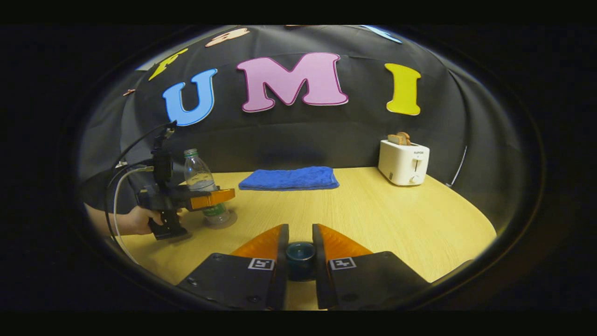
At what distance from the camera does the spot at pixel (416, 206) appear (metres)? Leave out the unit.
0.298
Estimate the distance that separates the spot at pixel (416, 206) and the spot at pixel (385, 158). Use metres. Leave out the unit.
0.254
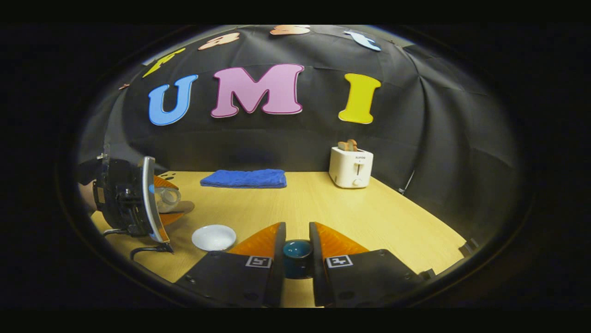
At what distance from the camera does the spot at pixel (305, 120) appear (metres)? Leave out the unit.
0.574
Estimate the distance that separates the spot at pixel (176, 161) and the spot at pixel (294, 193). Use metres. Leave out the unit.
0.675
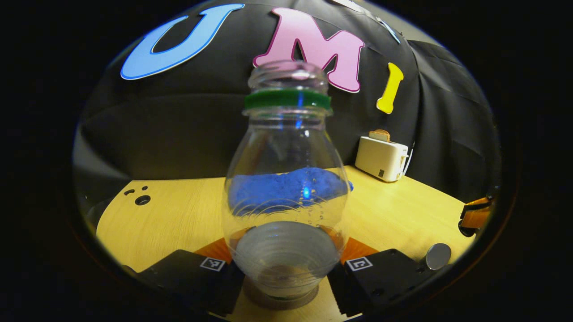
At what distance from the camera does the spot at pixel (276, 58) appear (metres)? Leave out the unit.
0.266
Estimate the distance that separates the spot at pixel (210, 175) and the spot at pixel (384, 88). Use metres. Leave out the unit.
0.754
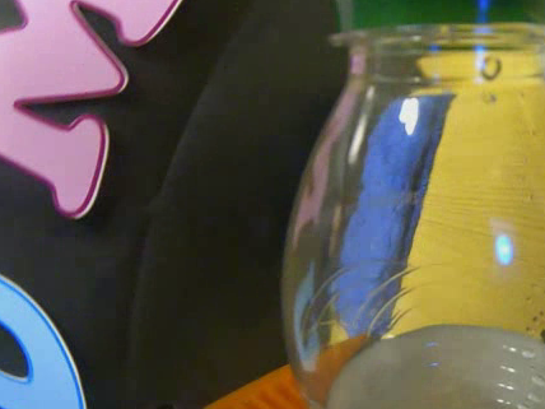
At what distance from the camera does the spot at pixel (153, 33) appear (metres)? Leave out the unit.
0.429
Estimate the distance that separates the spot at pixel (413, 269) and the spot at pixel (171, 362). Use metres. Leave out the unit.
0.481
